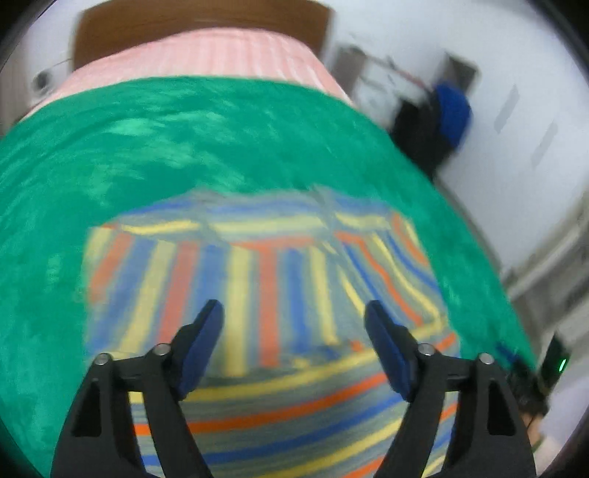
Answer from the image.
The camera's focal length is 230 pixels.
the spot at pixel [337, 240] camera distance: 27.6cm
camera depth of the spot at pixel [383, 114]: 132.9cm
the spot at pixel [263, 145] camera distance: 38.5cm
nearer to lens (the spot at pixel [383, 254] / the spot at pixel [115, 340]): The spot at pixel [115, 340]
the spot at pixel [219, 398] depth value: 13.8cm
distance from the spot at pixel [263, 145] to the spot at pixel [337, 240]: 23.2cm
